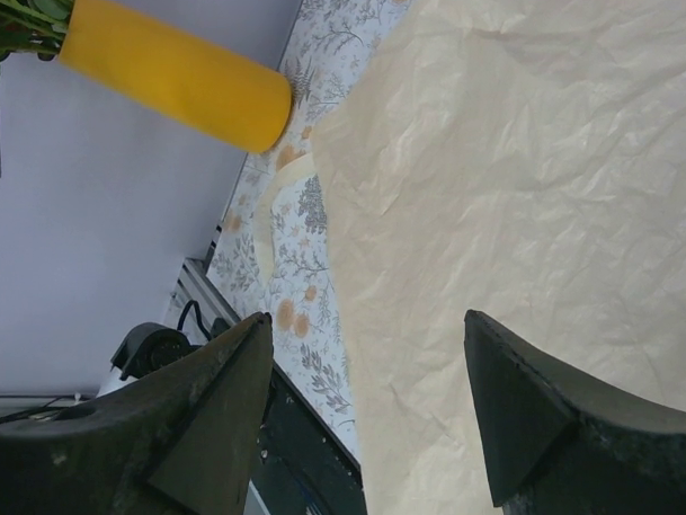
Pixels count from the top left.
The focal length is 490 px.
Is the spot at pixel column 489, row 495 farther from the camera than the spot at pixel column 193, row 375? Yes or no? Yes.
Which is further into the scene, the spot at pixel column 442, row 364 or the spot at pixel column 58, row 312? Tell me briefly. The spot at pixel column 58, row 312, I'd say.
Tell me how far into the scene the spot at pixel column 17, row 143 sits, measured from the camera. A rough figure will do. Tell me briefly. About 28in.
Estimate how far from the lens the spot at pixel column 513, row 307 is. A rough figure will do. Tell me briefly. 14in or so.
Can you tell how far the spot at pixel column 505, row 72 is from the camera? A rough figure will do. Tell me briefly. It's roughly 16in from the lens.
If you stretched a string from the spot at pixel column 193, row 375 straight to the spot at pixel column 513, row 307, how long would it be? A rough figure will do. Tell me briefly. The distance is about 12in.
